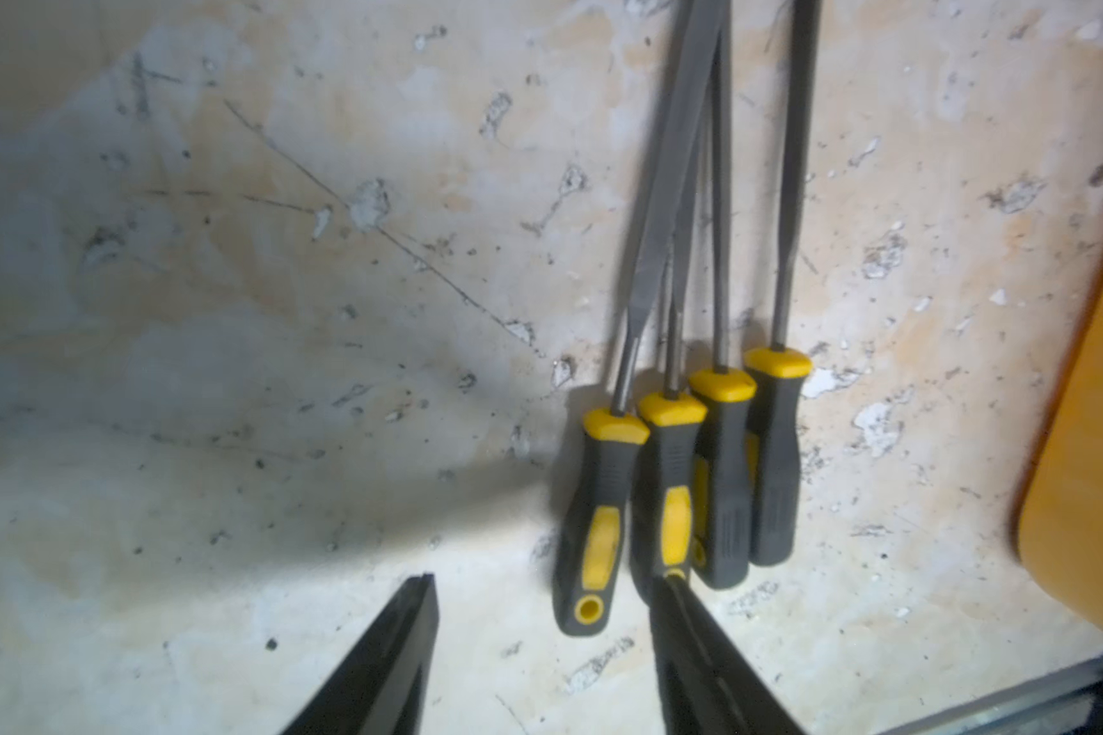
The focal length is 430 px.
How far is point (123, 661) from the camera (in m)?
0.10
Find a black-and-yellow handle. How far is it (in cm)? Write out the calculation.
Position in the image: (777, 369)
Edge pixels: (778, 351), (784, 559)
Size in pixels = sqrt((784 - 778)^2 + (559 - 351)^2) = 208 px
Real size: about 5.8 cm
Depth = focal length * real size / size in pixels = 430 * 5.8 / 208 = 12.0 cm
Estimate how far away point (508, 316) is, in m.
0.11
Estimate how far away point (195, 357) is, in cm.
9.2
